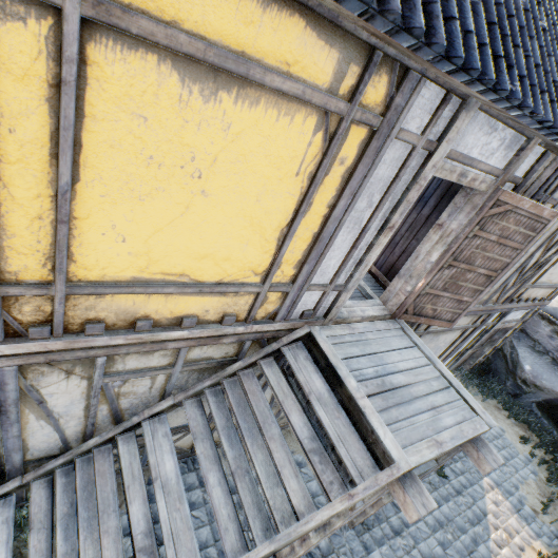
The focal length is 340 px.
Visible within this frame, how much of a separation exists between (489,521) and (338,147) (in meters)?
7.96

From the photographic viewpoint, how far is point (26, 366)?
278 centimetres

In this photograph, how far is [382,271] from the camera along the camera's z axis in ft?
20.1

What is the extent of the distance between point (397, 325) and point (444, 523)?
423 centimetres

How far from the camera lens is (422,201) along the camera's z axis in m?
5.50

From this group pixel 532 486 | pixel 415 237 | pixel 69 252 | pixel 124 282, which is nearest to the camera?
pixel 69 252

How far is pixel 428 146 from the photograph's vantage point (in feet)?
10.2

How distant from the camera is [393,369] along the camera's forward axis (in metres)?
4.22

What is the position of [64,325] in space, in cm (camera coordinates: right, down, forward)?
(-174, 38, 271)

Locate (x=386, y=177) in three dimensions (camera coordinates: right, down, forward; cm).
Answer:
(101, -96, 320)

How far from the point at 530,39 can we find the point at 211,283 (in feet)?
10.7

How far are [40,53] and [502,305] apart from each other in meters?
8.42

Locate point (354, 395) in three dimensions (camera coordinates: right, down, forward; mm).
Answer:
(800, 1223, 3575)

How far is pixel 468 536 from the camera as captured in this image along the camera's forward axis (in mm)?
6284

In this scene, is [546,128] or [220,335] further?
[220,335]

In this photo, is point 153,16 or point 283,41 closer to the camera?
point 153,16

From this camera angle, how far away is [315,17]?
2.02m

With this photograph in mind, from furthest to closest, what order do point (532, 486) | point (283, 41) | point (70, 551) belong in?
point (532, 486), point (70, 551), point (283, 41)

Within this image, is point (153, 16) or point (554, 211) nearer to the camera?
point (153, 16)

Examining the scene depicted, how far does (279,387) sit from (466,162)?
10.3 ft

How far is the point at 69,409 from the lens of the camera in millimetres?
3387

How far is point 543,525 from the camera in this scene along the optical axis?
7149 millimetres

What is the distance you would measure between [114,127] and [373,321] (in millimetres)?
4169
